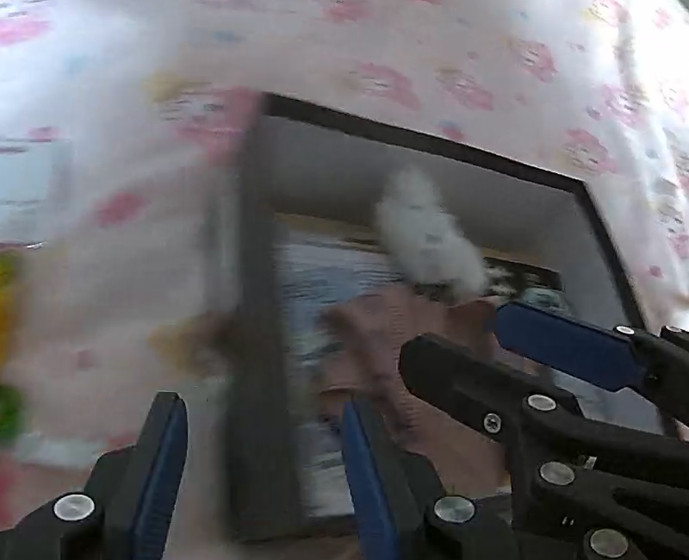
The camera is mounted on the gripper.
Question: Now determine: the spot at <160, 60> or the spot at <48, 342>, which is farther from the camera?
Answer: The spot at <160, 60>

Question: Figure out whether the spot at <481, 534> or the spot at <97, 32> is nearer the camera.
Answer: The spot at <481, 534>

Question: I want to know how far the spot at <641, 63> is from the camera.
Answer: 0.751 m

Question: Which is nearest the camera out of the spot at <68, 395> and the spot at <609, 202>?
Answer: The spot at <68, 395>

Question: distance from the spot at <641, 63> to the spot at <48, 342>?
Answer: 0.933 m

